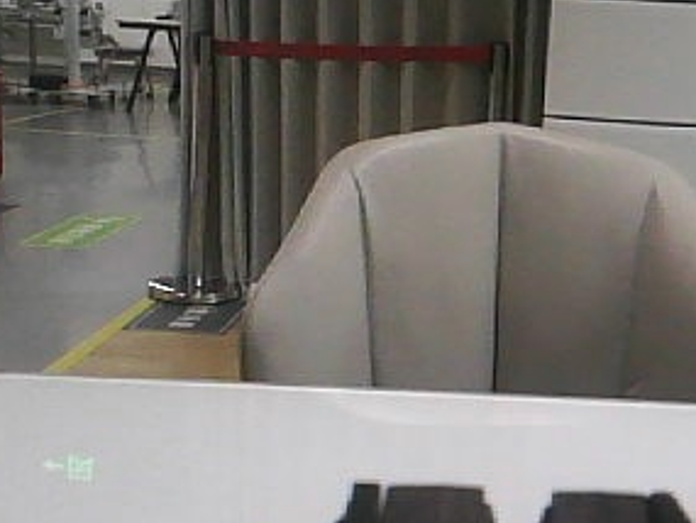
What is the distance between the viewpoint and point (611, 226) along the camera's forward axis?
112.6 centimetres

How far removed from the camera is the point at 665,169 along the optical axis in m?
1.16

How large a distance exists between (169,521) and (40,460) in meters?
0.12

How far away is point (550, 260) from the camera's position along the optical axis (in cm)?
114.3

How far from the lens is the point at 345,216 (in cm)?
111.4

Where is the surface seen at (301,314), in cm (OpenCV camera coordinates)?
(-4.0, 4.6, 105.8)

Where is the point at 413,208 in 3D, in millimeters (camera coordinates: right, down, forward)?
(62, -50, 1140)

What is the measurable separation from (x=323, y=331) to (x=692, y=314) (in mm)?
335

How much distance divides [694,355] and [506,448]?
14.06 inches

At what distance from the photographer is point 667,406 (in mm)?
854

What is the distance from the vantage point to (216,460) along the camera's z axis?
74.7 cm

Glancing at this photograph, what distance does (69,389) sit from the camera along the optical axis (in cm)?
86.3

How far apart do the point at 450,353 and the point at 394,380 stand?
0.06 meters

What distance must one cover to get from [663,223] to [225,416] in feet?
1.62

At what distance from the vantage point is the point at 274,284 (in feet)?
3.48

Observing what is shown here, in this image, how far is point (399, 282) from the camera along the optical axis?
1129mm

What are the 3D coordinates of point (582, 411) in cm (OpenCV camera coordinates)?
(16.7, 10.8, 84.1)
